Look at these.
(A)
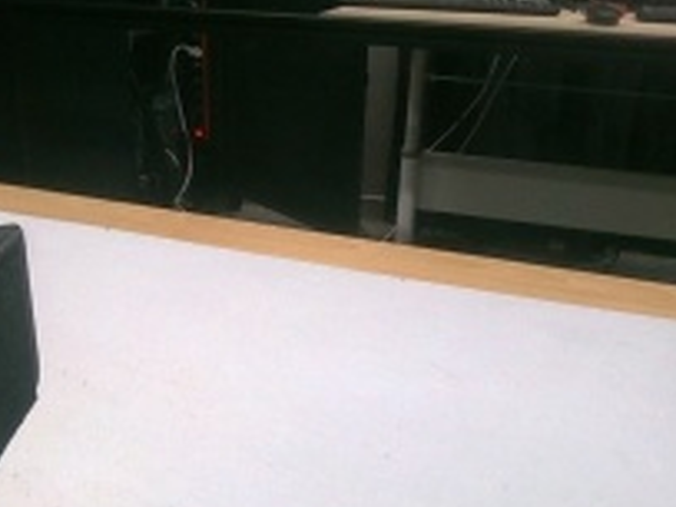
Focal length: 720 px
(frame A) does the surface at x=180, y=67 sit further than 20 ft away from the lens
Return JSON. {"value": false}
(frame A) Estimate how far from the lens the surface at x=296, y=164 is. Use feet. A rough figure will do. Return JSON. {"value_ft": 8}
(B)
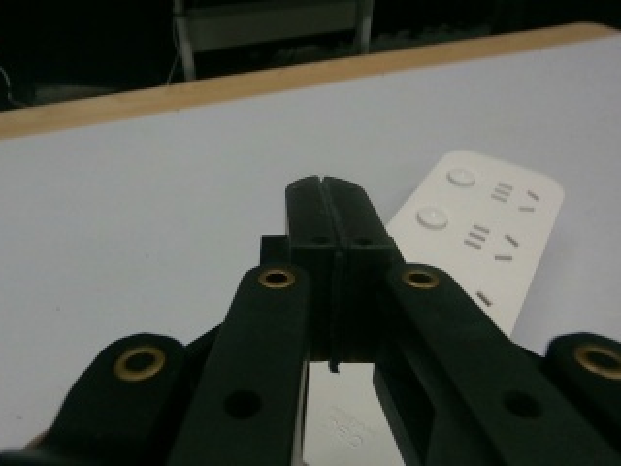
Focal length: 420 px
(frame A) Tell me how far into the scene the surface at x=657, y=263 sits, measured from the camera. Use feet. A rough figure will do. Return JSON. {"value_ft": 7}
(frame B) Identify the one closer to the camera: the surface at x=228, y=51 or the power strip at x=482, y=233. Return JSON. {"value": "power strip at x=482, y=233"}
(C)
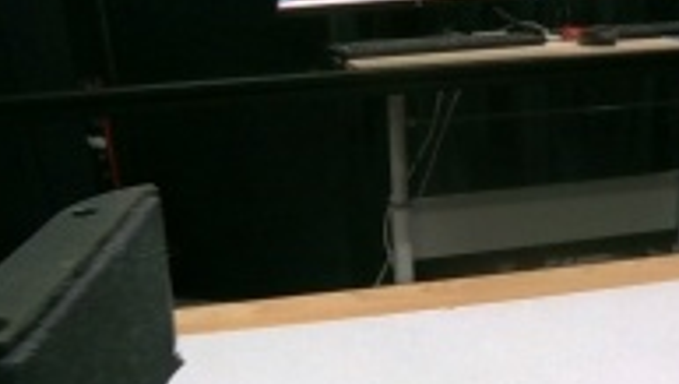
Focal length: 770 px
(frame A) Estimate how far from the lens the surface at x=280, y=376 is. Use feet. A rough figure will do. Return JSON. {"value_ft": 1}
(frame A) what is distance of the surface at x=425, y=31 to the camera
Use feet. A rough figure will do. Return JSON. {"value_ft": 3}
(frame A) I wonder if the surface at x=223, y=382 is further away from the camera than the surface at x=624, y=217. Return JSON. {"value": false}
